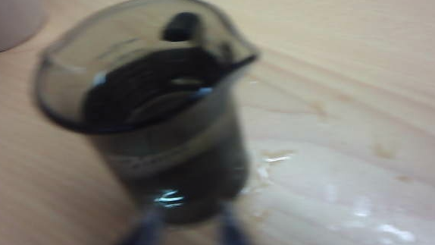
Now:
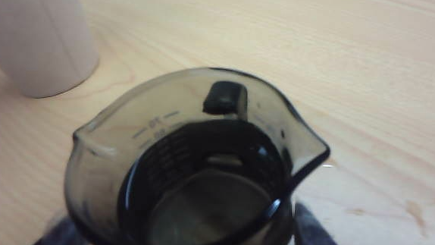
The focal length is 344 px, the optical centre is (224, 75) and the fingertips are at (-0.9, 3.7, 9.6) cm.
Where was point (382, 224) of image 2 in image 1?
[291, 118]
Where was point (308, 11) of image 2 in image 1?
out of view
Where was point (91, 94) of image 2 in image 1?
[41, 46]
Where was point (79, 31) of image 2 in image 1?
out of view
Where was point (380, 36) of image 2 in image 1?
out of view
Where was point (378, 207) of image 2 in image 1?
[289, 107]
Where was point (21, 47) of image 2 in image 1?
out of view
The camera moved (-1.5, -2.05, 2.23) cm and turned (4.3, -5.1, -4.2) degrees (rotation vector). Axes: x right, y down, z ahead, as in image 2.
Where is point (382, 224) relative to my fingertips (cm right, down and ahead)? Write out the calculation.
In image 1: (291, 118)
Lens distortion: small
With the camera's turn undone = (291, 118) rotated by (-4.3, 5.1, 4.2) degrees = (320, 152)
Disparity in y = 152 - 224 = -72 px
Pixels from centre = 152 - 75 = 77 px
Depth = (focal length * move down - pixels from centre * move ahead) / disparity = (344 * (-2.05) - 77 * 2.23) / (-72) = (-705.2 - 171.71) / (-72) = -876.91 / (-72) = 12.2 cm
Right of the camera = (x - centre x) * depth / focal length = (382 - 224) * 12.2 / 344 = 5.6 cm
Down from the camera = (y - centre y) * depth / focal length = (224 - 75) * 12.2 / 344 = 5.3 cm
From the fingertips = (right, down, depth) - fingertips = (5.6, 5.3, 12.2) - (-0.9, 3.7, 9.6) = (6.5, 1.6, 2.6) cm
If I closed now, would that point be between the fingertips? no
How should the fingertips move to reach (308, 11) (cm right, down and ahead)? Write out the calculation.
In image 1: out of view, so can't triangulate
Depth by eye ~ 24.3 cm
Right of the camera = (x - centre x) * depth / focal length = (308 - 224) * 24.3 / 344 = 5.9 cm
Down from the camera = (y - centre y) * depth / focal length = (11 - 75) * 24.3 / 344 = -4.5 cm
From the fingertips = (right, down, depth) - fingertips = (5.9, -4.5, 24.3) - (-0.9, 3.7, 9.6) = (6.8, -8.2, 14.7) cm
If I closed now, would that point be between the fingertips? no
